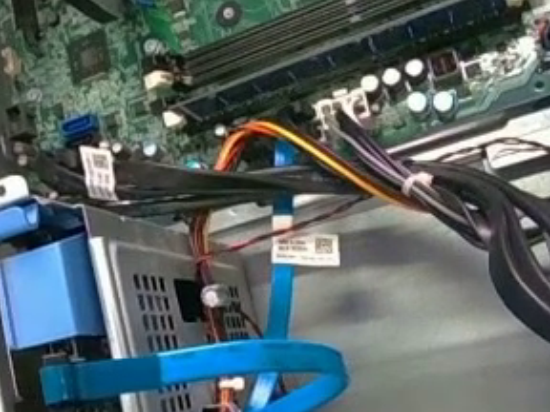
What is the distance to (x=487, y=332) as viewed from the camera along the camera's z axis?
0.322 metres

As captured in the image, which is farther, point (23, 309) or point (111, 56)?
point (111, 56)

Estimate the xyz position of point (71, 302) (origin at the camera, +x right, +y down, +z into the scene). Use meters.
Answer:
(-0.055, 0.026, 0.199)

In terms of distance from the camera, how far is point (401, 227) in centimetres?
33.6

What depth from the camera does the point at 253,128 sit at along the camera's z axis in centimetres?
30.5

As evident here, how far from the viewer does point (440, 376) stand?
1.062 feet

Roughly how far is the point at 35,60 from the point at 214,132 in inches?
4.32

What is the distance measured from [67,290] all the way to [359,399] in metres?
0.171

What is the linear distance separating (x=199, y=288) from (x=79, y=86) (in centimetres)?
14.3

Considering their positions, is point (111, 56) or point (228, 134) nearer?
point (228, 134)

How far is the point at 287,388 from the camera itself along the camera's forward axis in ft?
1.039

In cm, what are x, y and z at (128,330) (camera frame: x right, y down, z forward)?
(-4.2, 3.6, 21.2)

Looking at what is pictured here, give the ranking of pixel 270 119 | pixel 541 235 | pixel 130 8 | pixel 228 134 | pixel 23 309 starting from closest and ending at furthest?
pixel 23 309 → pixel 541 235 → pixel 270 119 → pixel 228 134 → pixel 130 8

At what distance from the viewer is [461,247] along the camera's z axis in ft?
1.081

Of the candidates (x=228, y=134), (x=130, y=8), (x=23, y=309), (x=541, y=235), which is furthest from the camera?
(x=130, y=8)

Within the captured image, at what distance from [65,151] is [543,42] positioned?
0.641 feet

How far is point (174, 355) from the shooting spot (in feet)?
0.544

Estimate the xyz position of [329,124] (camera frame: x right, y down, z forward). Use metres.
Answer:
(0.020, -0.031, 0.303)

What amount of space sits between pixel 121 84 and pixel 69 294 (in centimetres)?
18.3

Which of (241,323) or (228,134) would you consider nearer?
(241,323)

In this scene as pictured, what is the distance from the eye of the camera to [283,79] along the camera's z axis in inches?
12.46

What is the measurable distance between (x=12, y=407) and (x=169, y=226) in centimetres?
11.5

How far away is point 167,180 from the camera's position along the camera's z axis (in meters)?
0.275
